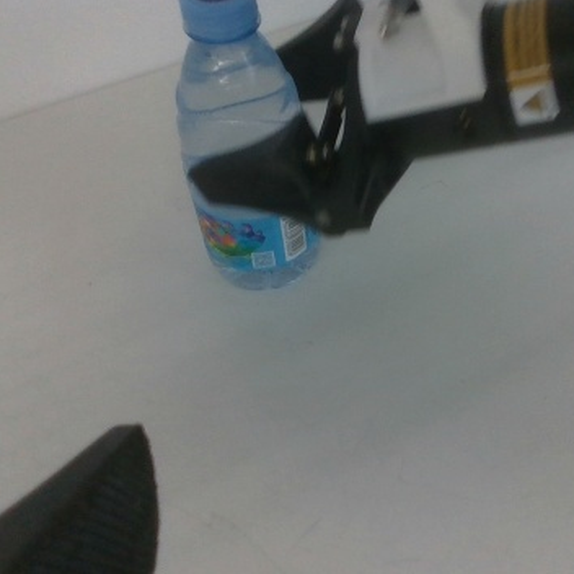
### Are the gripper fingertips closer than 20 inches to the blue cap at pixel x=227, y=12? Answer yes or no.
Yes

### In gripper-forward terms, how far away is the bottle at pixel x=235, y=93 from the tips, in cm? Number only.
22.6

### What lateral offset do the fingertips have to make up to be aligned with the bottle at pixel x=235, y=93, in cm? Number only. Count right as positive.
-5.9

